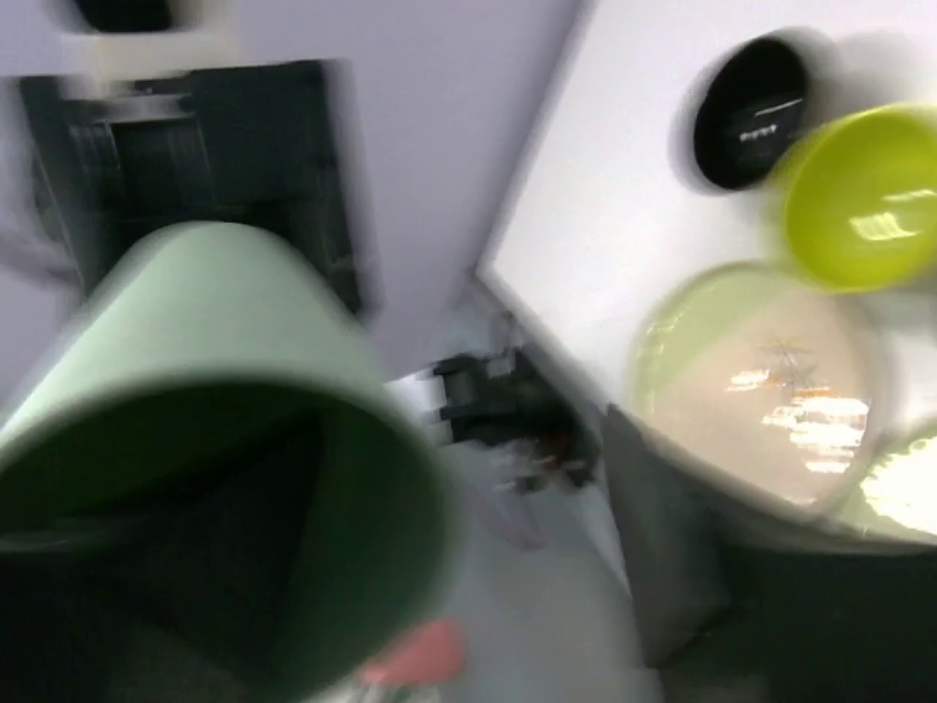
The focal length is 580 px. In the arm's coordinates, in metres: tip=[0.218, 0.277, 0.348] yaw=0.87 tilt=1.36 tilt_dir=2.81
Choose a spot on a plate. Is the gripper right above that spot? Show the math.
Plate: at (762, 397)
Where the gripper would land: (459, 420)
Error right in the picture ≈ -0.133 m, ignoring height (the point only appears right of the landing spot because of the viewpoint)
Error up in the picture ≈ 0.060 m
Picture right, in the arm's axes = (cos(yaw), sin(yaw)) = (cos(0.87), sin(0.87)) = (0.645, 0.764)
Picture up, in the arm's axes = (-sin(yaw), cos(yaw)) = (-0.764, 0.645)
Move = error right · picture right + error up · picture up = -0.133 · (0.645, 0.764) + 0.060 · (-0.764, 0.645) = (-0.132, -0.063) m
Target = tip + move = (0.218, 0.277) + (-0.132, -0.063) = (0.086, 0.214) m
Distance to move = √((-0.132)² + (-0.063)²) = 0.146 m
Lined up (within 0.02 m)? 0.146 ≥ 0.02, so no
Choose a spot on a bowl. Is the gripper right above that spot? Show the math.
Bowl: at (864, 198)
Where the gripper would land: (459, 420)
Error right in the picture ≈ -0.032 m, ignoring height (the point only appears right of the landing spot because of the viewpoint)
Error up in the picture ≈ 0.173 m
Picture right, in the arm's axes = (cos(yaw), sin(yaw)) = (cos(0.87), sin(0.87)) = (0.645, 0.764)
Picture up, in the arm's axes = (-sin(yaw), cos(yaw)) = (-0.764, 0.645)
Move = error right · picture right + error up · picture up = -0.032 · (0.645, 0.764) + 0.173 · (-0.764, 0.645) = (-0.153, 0.087) m
Target = tip + move = (0.218, 0.277) + (-0.153, 0.087) = (0.065, 0.364) m
Distance to move = √((-0.153)² + 0.087²) = 0.176 m
Lined up (within 0.02 m)? 0.176 ≥ 0.02, so no
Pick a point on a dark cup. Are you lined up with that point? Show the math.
Dark cup: at (750, 112)
Where the gripper would land: (459, 420)
Error right in the picture ≈ -0.094 m, ignoring height (the point only appears right of the landing spot because of the viewpoint)
Error up in the picture ≈ 0.279 m
Picture right, in the arm's axes = (cos(yaw), sin(yaw)) = (cos(0.87), sin(0.87)) = (0.645, 0.764)
Picture up, in the arm's axes = (-sin(yaw), cos(yaw)) = (-0.764, 0.645)
Move = error right · picture right + error up · picture up = -0.094 · (0.645, 0.764) + 0.279 · (-0.764, 0.645) = (-0.274, 0.108) m
Target = tip + move = (0.218, 0.277) + (-0.274, 0.108) = (-0.056, 0.385) m
Distance to move = √((-0.274)² + 0.108²) = 0.295 m
Lined up (within 0.02 m)? 0.295 ≥ 0.02, so no
